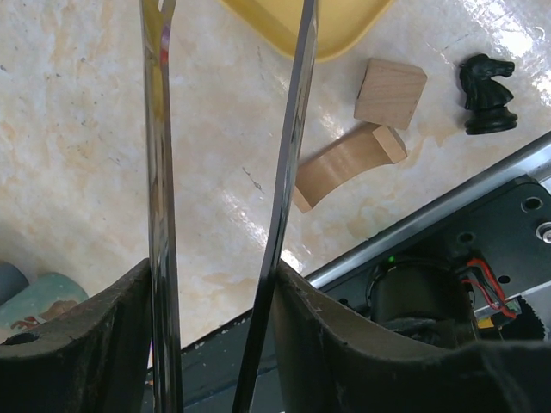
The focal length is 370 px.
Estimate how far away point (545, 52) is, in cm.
19.4
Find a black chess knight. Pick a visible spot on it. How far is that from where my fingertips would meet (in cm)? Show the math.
Where the fingertips would meet: pixel (213, 260), depth ≈ 14.9 cm
Black chess knight: pixel (486, 82), depth ≈ 19.9 cm
Ahead = object depth - fingertip depth = 19.9 - 14.9 = 5.0 cm
Right of the fingertips ≈ 14.6 cm
Down from the fingertips ≈ -8.9 cm
Total distance = √(ahead² + right² + down²) = √(5.0² + 14.6² + (-8.9)²) = 17.8 cm
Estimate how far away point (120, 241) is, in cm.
36.4
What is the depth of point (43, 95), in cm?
31.1
